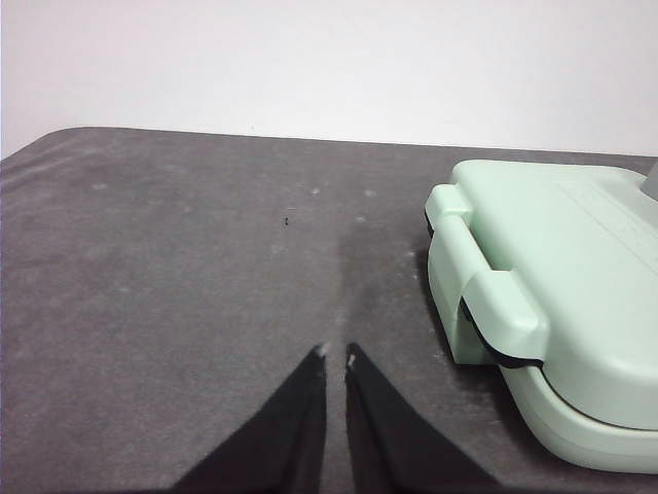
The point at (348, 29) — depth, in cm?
63.3cm

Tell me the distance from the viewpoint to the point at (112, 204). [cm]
47.8cm

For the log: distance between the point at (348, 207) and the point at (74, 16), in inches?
17.9in

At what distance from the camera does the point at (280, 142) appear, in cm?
68.9cm

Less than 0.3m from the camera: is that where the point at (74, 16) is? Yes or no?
no

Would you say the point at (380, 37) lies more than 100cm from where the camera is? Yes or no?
no

